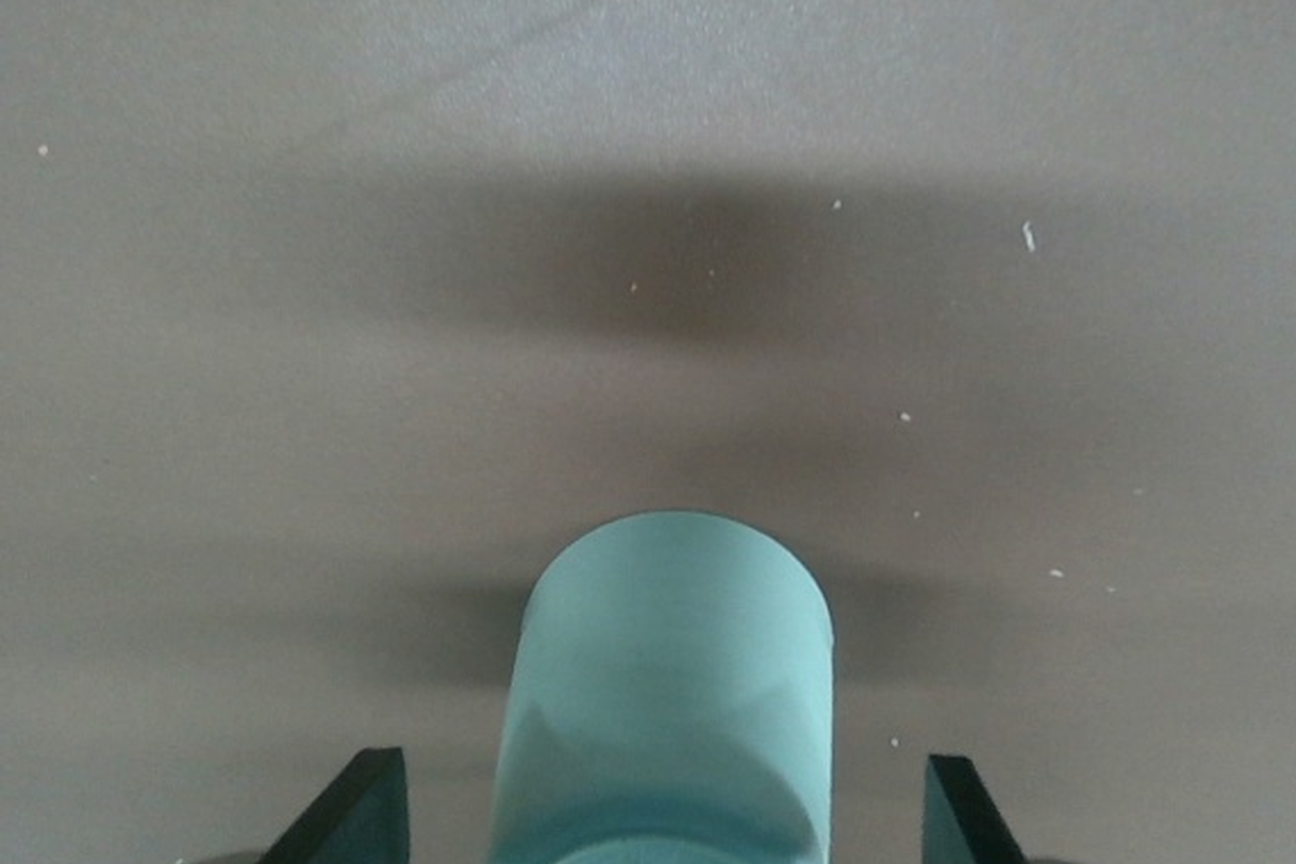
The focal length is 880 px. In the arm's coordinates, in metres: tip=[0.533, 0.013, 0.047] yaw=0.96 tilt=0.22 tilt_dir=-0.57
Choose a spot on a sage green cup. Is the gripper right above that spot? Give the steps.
Sage green cup: at (667, 783)
Going straight down, the gripper lands at: (675, 776)
Error right in the image ≈ 0.001 m
Error up in the image ≈ 0.021 m
Image right, in the arm's axes = (cos(yaw), sin(yaw)) = (cos(0.96), sin(0.96)) = (0.574, 0.819)
Image up, in the arm's axes = (-sin(yaw), cos(yaw)) = (-0.819, 0.574)
Move = error right × image right + error up × image up = 0.001 × (0.574, 0.819) + 0.021 × (-0.819, 0.574) = (-0.017, 0.013) m
Goal = tip + move = (0.533, 0.013) + (-0.017, 0.013) = (0.516, 0.026) m
Length of the move = √((-0.017)² + 0.013²) = 0.021 m
Lined up (within 0.02 m)? 0.021 ≥ 0.02, so no
